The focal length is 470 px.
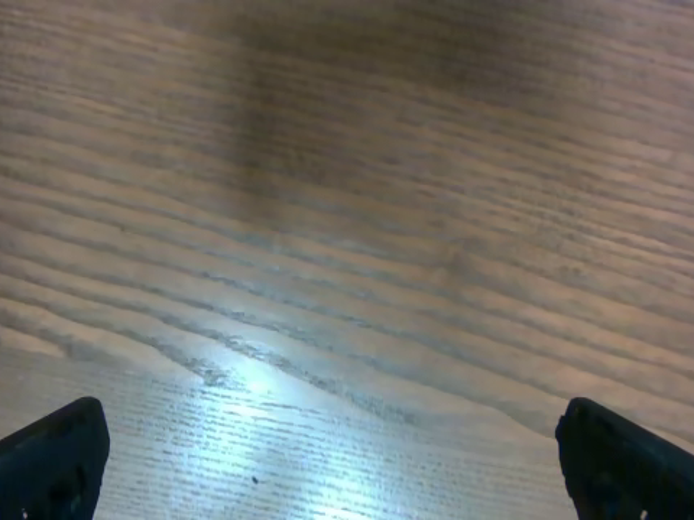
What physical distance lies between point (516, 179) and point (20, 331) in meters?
0.219

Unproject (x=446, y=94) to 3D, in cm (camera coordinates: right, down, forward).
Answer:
(4.0, -6.7, 19.0)

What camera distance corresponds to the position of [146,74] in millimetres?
184

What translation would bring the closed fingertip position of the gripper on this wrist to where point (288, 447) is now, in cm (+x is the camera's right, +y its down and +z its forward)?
(-2.1, 4.9, 11.1)

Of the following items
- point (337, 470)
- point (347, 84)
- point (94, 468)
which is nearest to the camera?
point (94, 468)

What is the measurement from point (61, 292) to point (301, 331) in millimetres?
103

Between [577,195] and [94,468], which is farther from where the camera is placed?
[577,195]

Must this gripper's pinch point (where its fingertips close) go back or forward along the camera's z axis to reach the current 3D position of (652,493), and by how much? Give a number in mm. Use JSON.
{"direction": "back", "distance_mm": 28}

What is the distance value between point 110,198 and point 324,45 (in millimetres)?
107

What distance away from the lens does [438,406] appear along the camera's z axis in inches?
8.14

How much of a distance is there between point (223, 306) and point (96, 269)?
2.19 inches

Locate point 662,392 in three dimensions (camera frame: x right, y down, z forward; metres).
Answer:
(0.139, 0.058, 0.210)

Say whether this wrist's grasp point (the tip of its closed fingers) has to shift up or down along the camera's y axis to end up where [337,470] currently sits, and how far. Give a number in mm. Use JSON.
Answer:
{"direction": "down", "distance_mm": 60}

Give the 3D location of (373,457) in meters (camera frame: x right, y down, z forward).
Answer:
(0.012, 0.088, 0.208)

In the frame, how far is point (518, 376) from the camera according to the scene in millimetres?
206

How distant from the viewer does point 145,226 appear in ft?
0.628

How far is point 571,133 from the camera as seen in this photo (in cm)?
19.4

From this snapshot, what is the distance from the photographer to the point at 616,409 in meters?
0.210

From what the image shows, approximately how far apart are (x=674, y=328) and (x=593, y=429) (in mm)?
158

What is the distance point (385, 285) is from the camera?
0.652ft

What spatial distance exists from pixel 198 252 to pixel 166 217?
0.019m

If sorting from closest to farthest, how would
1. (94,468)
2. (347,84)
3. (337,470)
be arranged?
(94,468)
(347,84)
(337,470)

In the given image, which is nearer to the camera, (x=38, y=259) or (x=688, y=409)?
(x=38, y=259)

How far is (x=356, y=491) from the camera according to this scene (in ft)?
0.689

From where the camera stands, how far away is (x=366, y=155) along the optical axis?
0.192 m

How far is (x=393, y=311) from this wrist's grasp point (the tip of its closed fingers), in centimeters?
10.9

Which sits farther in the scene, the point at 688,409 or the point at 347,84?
the point at 688,409
